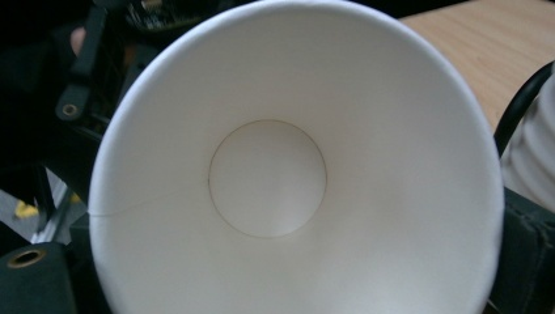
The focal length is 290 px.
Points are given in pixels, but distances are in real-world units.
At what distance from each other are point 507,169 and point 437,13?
1.470 feet

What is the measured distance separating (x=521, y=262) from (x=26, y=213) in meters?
1.39

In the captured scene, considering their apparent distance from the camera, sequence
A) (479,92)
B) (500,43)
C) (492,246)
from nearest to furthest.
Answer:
(492,246), (479,92), (500,43)

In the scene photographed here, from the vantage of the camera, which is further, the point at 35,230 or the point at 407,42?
the point at 35,230

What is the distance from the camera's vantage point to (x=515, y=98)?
122 mm

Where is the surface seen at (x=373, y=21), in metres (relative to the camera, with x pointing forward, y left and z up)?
(0.065, -0.022, 0.031)

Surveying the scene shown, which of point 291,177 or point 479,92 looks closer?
point 291,177

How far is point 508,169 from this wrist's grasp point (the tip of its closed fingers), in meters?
0.10

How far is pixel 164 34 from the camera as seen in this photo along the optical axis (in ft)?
0.44

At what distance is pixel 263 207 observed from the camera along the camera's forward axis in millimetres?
124

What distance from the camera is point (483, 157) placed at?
63mm

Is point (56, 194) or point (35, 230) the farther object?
point (56, 194)

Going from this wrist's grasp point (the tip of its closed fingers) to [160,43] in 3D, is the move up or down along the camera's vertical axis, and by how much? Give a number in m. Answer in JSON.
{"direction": "up", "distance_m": 0.060}

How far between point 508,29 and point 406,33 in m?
0.47

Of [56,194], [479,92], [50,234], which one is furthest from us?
[56,194]

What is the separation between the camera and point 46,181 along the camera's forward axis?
1017 millimetres

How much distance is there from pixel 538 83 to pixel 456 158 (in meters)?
0.09

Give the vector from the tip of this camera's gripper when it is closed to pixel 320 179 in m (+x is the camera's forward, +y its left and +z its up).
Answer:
(0.013, -0.010, -0.004)

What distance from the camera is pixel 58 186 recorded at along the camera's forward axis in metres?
1.11

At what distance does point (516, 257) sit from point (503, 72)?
0.37 metres

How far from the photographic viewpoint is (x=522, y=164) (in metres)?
0.12

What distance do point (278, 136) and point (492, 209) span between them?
7.8 centimetres

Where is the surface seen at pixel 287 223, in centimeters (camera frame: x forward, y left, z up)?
(12.6, -0.5, -2.9)

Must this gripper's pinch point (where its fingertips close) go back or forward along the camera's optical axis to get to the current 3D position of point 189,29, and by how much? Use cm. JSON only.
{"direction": "forward", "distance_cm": 2.3}

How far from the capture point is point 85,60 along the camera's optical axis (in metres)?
0.12

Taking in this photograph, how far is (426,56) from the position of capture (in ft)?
0.22

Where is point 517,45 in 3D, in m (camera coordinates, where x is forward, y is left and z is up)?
(0.368, -0.313, 0.145)
